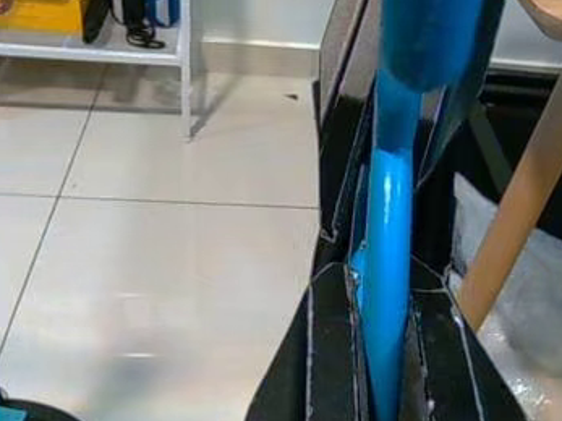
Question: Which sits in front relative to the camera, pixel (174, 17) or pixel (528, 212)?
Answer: pixel (528, 212)

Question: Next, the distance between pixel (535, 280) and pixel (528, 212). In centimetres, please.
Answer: 27.8

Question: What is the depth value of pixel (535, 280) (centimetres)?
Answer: 98.8

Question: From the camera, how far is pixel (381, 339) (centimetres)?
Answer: 8.1

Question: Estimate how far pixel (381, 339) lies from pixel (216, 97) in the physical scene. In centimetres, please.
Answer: 153.4

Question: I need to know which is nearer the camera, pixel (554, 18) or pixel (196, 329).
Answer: pixel (554, 18)

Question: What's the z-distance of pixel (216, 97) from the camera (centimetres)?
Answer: 157.8

